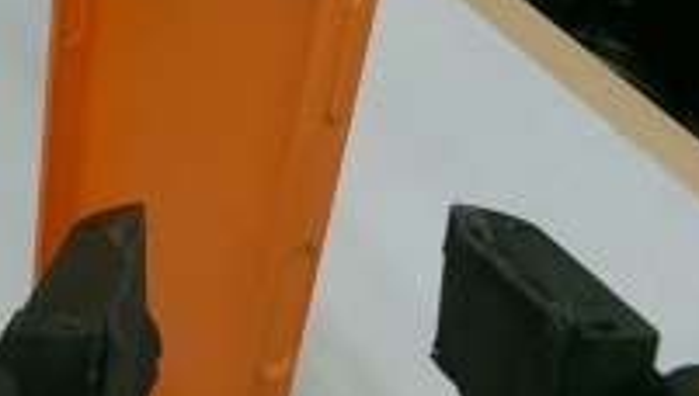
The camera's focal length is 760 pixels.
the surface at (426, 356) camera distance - 11 in
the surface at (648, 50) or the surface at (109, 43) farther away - the surface at (648, 50)
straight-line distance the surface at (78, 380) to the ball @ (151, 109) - can't see any ball
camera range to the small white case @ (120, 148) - can't see any small white case
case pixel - (210, 151)
